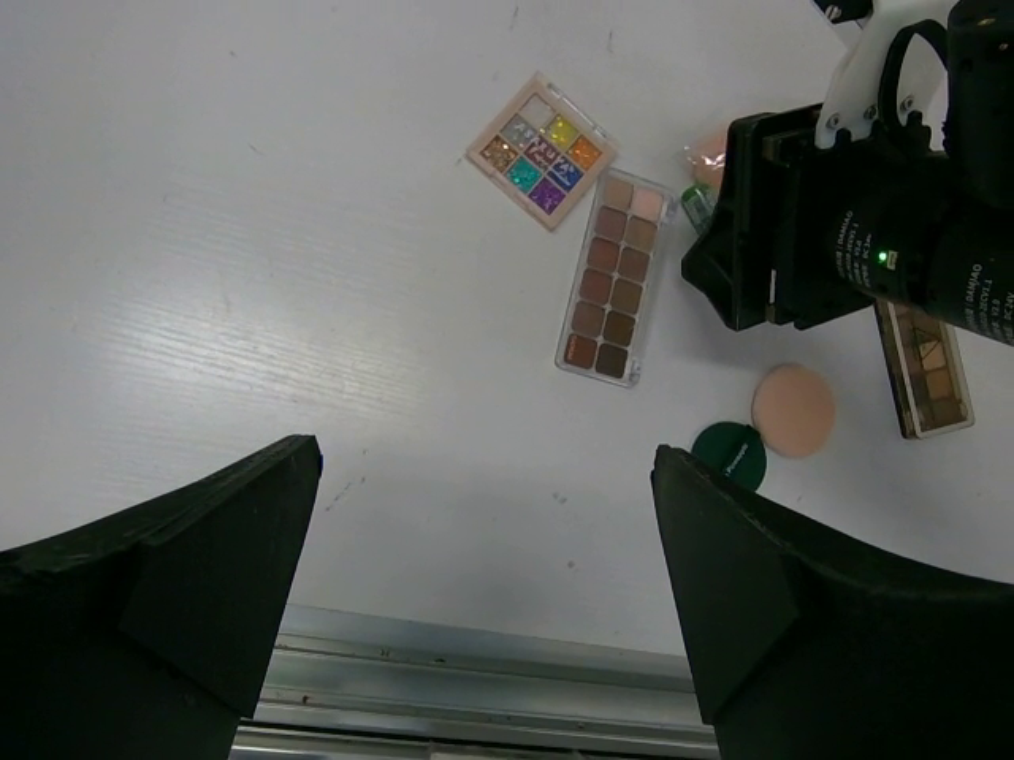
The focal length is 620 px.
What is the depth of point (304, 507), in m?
0.143
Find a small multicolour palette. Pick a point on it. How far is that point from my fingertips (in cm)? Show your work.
Where the fingertips would meet: at (481, 455), depth ≈ 14.9 cm
Small multicolour palette: at (544, 151), depth ≈ 38.2 cm
Ahead = object depth − fingertip depth = 38.2 − 14.9 = 23.3 cm
Right of the fingertips ≈ 2.9 cm
Down from the fingertips ≈ -16.1 cm
Distance = √(ahead² + right² + down²) = √(23.3² + 2.9² + (-16.1)²) = 28.5 cm
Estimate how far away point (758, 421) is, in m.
0.398
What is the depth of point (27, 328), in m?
0.321
